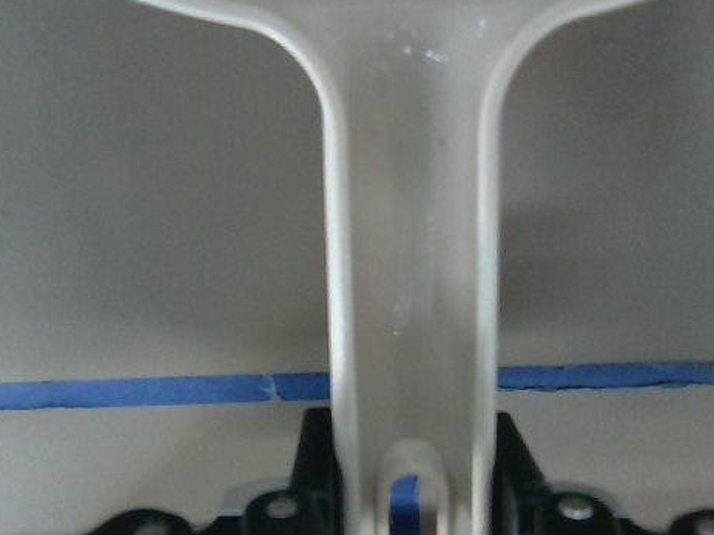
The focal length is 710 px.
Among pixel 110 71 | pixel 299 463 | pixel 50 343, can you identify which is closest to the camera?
pixel 299 463

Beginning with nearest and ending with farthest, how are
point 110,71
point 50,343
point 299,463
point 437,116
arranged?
point 299,463 → point 437,116 → point 110,71 → point 50,343

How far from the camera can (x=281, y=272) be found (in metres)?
0.196

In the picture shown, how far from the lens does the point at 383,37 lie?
148 millimetres

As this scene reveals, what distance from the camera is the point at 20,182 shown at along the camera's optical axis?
18.9 centimetres

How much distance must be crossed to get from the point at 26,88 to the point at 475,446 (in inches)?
5.53

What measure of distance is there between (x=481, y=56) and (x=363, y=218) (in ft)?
0.133

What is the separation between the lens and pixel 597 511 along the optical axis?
106 millimetres

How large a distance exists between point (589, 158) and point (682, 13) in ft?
0.132

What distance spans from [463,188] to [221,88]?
0.072 metres

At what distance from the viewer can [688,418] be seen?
0.209m

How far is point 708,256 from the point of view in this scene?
0.195 m

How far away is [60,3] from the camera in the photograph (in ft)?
0.577

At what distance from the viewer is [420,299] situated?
0.499ft

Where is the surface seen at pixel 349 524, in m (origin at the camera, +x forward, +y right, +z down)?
(0.139, -0.002, 0.051)

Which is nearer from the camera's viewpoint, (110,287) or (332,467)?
(332,467)

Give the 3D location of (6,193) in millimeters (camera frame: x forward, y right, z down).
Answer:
(190, -93, -20)

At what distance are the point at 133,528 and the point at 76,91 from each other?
0.122m

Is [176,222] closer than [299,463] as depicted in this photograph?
No

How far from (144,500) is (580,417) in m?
0.135

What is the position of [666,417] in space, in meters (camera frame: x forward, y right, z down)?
(0.209, 0.091, 0.044)

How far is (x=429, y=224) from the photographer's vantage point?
15.2cm

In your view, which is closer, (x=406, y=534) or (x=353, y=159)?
(x=353, y=159)
